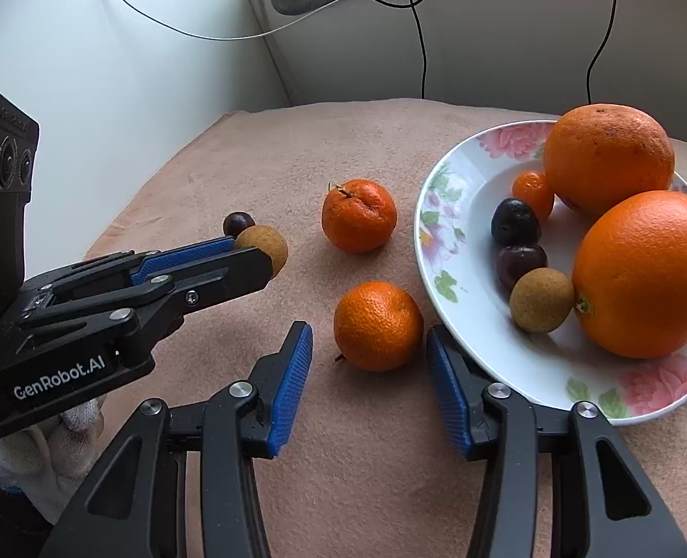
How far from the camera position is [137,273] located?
12.2cm

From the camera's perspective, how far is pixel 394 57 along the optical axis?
1.129 ft

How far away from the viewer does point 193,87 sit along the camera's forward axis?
33.6 centimetres

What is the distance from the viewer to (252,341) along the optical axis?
6.26 inches

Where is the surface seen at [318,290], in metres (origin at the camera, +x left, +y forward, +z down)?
(0.014, 0.168, 0.006)

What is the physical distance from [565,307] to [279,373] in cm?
10.0

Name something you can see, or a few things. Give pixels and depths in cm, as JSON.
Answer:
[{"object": "little orange", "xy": [378, 325], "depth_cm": 11.2}, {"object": "plate", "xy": [470, 333], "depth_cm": 10.1}]

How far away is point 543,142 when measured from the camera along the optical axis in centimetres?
14.9

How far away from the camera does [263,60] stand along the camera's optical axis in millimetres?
420

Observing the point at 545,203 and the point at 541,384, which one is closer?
the point at 541,384

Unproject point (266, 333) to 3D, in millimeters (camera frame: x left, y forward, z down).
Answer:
(41, 160, 29)

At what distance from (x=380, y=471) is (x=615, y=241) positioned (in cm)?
11.9

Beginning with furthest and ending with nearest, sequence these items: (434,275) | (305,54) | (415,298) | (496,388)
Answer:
(305,54) > (415,298) > (434,275) > (496,388)

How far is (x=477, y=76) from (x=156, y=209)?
0.426 m

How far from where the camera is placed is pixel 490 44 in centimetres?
26.7

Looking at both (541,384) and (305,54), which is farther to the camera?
(305,54)

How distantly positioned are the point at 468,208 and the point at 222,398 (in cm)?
13.7

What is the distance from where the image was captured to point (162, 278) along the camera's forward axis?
9.3 cm
